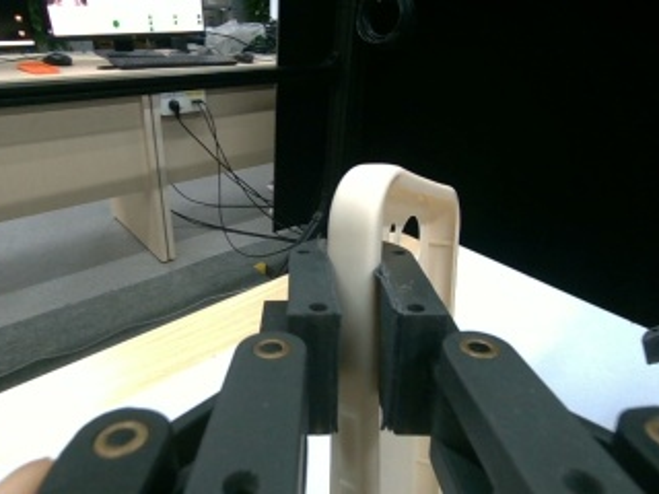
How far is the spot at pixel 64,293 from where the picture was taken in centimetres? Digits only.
158
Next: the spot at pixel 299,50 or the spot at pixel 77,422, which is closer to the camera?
spot at pixel 77,422
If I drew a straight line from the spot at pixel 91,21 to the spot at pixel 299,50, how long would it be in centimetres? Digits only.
83
